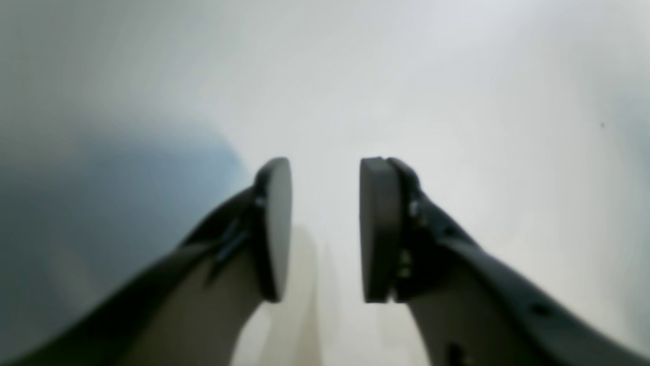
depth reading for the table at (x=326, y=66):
20.6 cm
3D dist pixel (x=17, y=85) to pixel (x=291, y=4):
15.9 cm
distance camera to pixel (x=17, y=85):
18.7 cm
